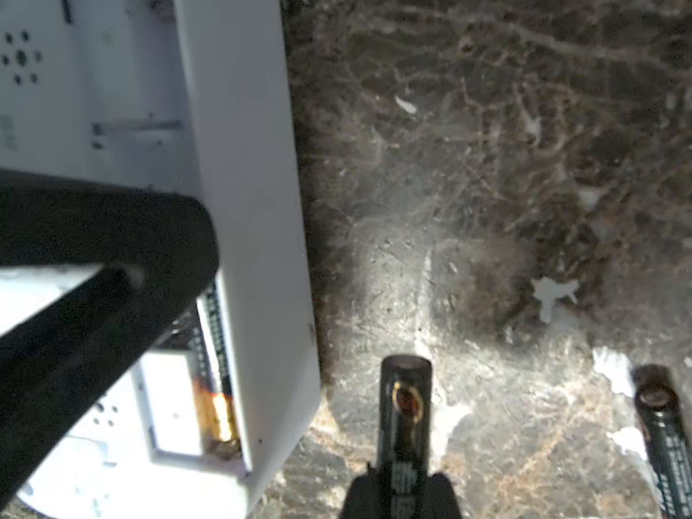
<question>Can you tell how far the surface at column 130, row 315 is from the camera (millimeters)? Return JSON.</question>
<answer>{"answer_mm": 82}</answer>
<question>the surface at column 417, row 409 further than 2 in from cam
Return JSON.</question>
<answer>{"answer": true}</answer>
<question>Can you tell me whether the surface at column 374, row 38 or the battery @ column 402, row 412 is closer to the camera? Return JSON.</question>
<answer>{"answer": "battery @ column 402, row 412"}</answer>
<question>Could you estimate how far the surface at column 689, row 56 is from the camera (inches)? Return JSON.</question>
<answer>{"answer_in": 3.7}</answer>
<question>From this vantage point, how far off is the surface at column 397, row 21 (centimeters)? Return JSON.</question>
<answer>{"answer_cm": 11.3}</answer>
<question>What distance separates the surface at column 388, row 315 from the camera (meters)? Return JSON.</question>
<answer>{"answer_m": 0.138}</answer>
